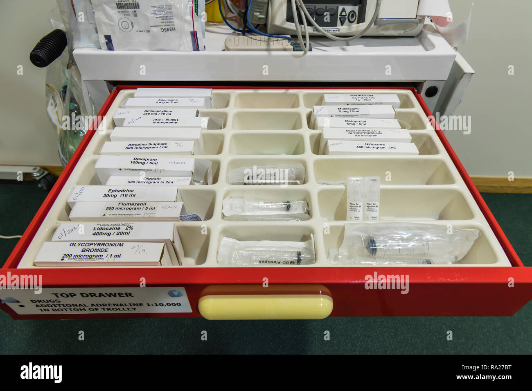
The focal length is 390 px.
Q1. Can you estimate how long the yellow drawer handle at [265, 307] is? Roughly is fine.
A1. Somewhere around 0.13 m.

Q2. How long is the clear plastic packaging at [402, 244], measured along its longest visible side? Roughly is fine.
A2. I make the clear plastic packaging at [402, 244] about 0.17 m.

